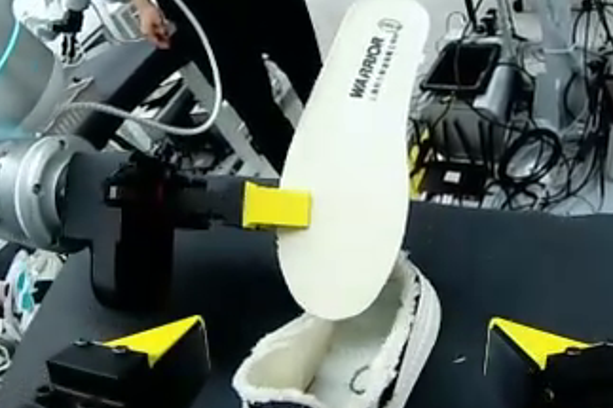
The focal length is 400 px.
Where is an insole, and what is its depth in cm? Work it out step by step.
Location: (348, 156)
Opposite edges: (290, 149), (407, 162)
Span in pixels = √((407 - 290)² + (162 - 149)²) = 118 px
Physical span ≈ 7.4 cm
Depth = focal length × physical span / span in pixels = 400 × 7.4 / 118 = 25.1 cm
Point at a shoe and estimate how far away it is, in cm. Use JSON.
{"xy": [321, 384], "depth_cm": 27.7}
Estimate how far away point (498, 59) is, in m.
1.145
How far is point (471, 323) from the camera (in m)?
0.275
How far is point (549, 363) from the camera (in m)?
0.063
